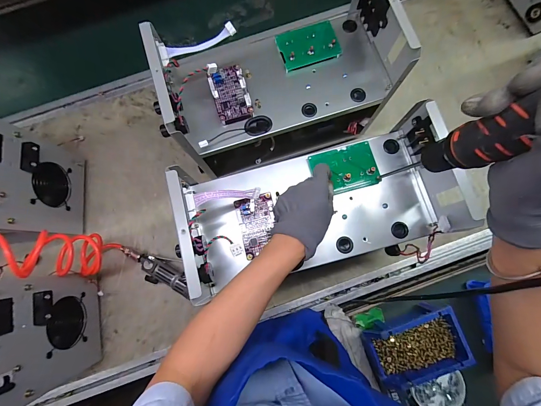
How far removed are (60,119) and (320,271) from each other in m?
0.73

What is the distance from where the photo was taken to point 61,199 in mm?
552

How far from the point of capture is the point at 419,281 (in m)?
0.58

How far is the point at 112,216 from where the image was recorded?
2.051ft

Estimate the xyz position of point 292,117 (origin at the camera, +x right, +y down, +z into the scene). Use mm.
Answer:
(37, -148, 470)

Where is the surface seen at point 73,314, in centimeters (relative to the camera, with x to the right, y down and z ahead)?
(-36.4, 20.6, 50.1)

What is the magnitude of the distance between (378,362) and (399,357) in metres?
0.04

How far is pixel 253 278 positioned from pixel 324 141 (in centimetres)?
39.0

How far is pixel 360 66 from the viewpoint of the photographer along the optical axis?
49.6 cm

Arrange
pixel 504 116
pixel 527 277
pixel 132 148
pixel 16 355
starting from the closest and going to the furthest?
pixel 504 116 < pixel 527 277 < pixel 16 355 < pixel 132 148

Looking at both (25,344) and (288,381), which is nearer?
(288,381)

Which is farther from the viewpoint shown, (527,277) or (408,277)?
(408,277)

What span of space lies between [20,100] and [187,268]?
27.78 inches

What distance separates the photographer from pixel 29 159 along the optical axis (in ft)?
1.56

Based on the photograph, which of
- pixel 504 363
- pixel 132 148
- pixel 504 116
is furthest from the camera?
pixel 132 148

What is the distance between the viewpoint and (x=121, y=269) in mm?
606

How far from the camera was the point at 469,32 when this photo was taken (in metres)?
0.69

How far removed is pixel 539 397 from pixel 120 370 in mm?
672

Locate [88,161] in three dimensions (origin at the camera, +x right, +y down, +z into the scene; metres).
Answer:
(-0.432, -0.099, 0.644)

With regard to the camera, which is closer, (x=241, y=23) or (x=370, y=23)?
(x=370, y=23)

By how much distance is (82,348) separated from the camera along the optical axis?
0.51 m

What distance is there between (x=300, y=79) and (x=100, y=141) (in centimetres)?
49.5

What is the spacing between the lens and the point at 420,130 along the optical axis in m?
0.39
